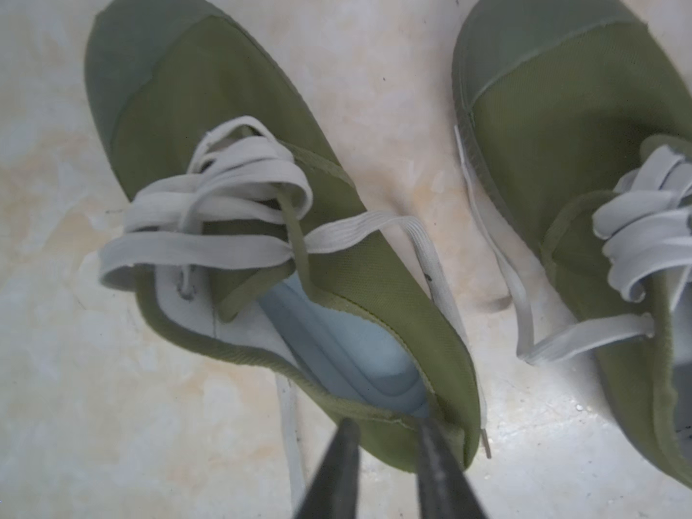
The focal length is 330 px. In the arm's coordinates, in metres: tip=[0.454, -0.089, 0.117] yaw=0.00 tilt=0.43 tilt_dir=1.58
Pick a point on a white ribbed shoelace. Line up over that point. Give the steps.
White ribbed shoelace: pixel (236, 170)
Where the gripper would land: (376, 346)
Offset right in the picture ~ -0.047 m
Offset up in the picture ~ 0.072 m
Picture right, in the arm's axes = (cos(yaw), sin(yaw)) = (cos(0.00), sin(0.00)) = (1.000, 0.000)
Picture up, in the arm's axes = (-sin(yaw), cos(yaw)) = (0.000, 1.000)
Move = offset right * picture right + offset up * picture up = -0.047 * (1.000, 0.000) + 0.072 * (0.000, 1.000) = (-0.047, 0.072) m
Target = tip + move = (0.454, -0.089) + (-0.047, 0.072) = (0.407, -0.017) m
Distance to move = sqrt((-0.047)**2 + 0.072**2) = 0.086 m
Lined up to begin with (within 0.02 m)? 0.086 >= 0.02, so no
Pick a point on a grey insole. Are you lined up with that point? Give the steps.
Grey insole: pixel (391, 384)
Where the gripper would land: (376, 346)
Offset right in the picture ~ 0.007 m
Offset up in the picture ~ -0.019 m
Picture right, in the arm's axes = (cos(yaw), sin(yaw)) = (cos(0.00), sin(0.00)) = (1.000, 0.000)
Picture up, in the arm's axes = (-sin(yaw), cos(yaw)) = (0.000, 1.000)
Move = offset right * picture right + offset up * picture up = 0.007 * (1.000, 0.000) + (-0.019) * (0.000, 1.000) = (0.007, -0.019) m
Target = tip + move = (0.454, -0.089) + (0.007, -0.019) = (0.461, -0.108) m
Distance to move = sqrt(0.007**2 + (-0.019)**2) = 0.02025 m
Lined up (within 0.02 m)? 0.02025 >= 0.02, so no
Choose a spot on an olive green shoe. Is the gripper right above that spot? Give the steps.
Olive green shoe: pixel (598, 162)
Where the gripper would land: (376, 346)
Offset right in the picture ~ 0.099 m
Offset up in the picture ~ 0.081 m
Picture right, in the arm's axes = (cos(yaw), sin(yaw)) = (cos(0.00), sin(0.00)) = (1.000, 0.000)
Picture up, in the arm's axes = (-sin(yaw), cos(yaw)) = (0.000, 1.000)
Move = offset right * picture right + offset up * picture up = 0.099 * (1.000, 0.000) + 0.081 * (0.000, 1.000) = (0.099, 0.081) m
Target = tip + move = (0.454, -0.089) + (0.099, 0.081) = (0.553, -0.008) m
Distance to move = sqrt(0.099**2 + 0.081**2) = 0.128 m
Lined up (within 0.02 m)? 0.128 >= 0.02, so no
